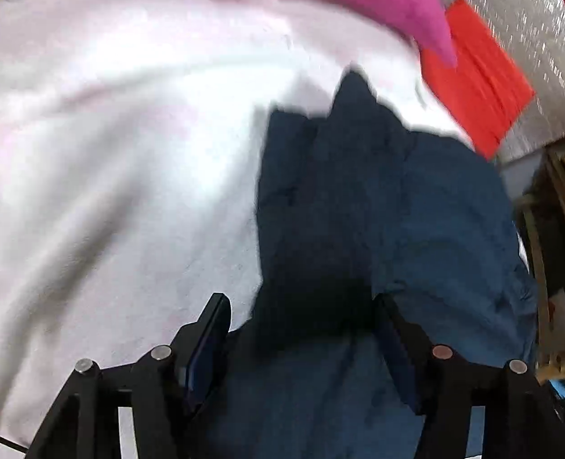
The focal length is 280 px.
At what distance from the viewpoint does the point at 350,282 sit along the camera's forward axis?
0.120 metres

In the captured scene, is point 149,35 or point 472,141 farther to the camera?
point 472,141

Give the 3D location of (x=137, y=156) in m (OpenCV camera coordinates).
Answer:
(-0.089, -0.044, 0.149)

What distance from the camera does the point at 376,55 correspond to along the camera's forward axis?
1.164ft

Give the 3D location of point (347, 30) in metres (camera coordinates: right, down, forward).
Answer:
(0.093, -0.300, 0.331)

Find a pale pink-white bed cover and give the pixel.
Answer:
(87, 143)

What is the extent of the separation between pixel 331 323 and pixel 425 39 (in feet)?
1.500

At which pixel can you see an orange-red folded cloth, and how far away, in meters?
(475, 76), 0.527 meters

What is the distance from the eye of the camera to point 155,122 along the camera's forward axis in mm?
162

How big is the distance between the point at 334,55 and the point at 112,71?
0.314m

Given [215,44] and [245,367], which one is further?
[215,44]

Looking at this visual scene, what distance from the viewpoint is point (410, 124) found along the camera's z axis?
0.387 metres

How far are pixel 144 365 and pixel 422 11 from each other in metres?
0.475

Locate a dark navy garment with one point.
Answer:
(345, 197)

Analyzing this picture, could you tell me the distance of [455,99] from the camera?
0.545 m

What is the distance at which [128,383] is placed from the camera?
6.1 centimetres

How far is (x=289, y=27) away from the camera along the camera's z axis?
323 millimetres

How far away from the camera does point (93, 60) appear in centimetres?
14.8

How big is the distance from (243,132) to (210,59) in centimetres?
8.5

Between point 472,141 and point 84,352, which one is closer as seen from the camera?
point 84,352
